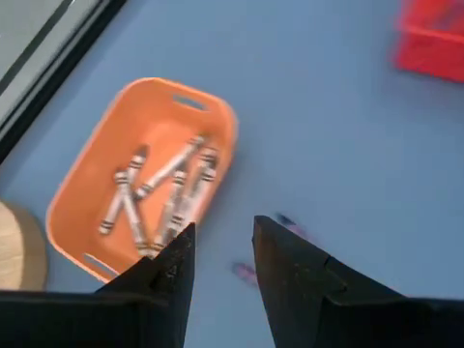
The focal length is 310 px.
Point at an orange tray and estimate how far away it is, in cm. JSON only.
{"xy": [147, 179], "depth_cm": 29.2}
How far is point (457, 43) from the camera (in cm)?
21.7
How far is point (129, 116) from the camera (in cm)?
27.5
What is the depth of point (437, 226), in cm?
22.8
